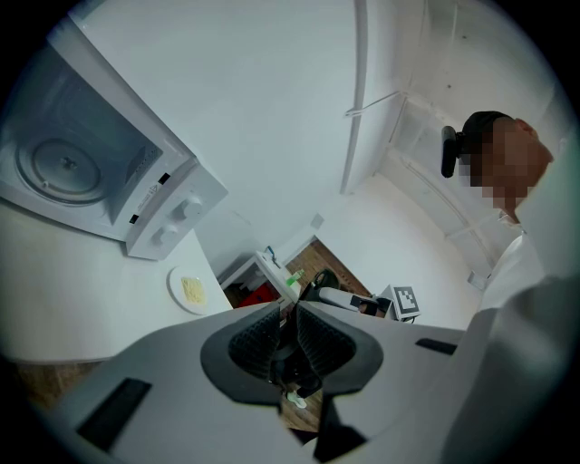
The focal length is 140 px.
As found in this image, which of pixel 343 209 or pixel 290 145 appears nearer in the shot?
pixel 290 145

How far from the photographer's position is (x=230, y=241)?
3.663ft

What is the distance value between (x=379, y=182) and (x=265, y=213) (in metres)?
2.157

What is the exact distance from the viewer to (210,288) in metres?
0.390

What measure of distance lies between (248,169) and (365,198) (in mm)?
2025

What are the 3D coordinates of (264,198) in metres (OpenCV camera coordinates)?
(-0.187, -0.277, 1.010)

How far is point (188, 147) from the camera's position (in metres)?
0.176

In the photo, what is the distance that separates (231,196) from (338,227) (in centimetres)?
167.5

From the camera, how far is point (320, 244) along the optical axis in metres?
2.172

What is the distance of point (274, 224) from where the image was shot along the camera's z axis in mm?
1406

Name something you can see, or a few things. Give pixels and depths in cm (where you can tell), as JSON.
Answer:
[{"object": "plate", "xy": [191, 291], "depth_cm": 31.3}, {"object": "microwave", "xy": [91, 173]}]

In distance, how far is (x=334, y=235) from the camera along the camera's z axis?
2017 millimetres

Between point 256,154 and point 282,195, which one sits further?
point 282,195

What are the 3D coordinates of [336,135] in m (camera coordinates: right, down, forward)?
(0.400, -0.831, 0.968)

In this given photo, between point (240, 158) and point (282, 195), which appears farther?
point (282, 195)

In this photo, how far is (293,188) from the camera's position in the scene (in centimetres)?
115.6

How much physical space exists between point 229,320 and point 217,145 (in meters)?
0.698

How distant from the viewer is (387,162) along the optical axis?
6.125 ft
